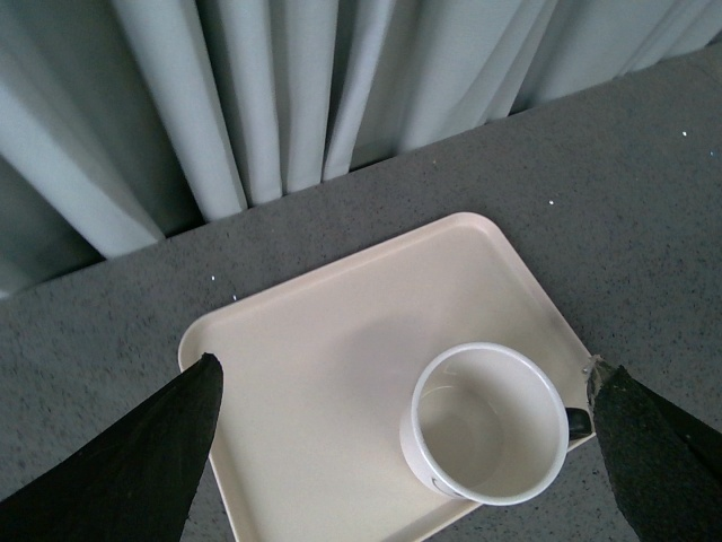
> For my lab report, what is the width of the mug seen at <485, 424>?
9.4 cm
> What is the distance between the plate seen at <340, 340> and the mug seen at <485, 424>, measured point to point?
13.2 cm
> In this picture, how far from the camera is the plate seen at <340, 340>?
37.6 cm
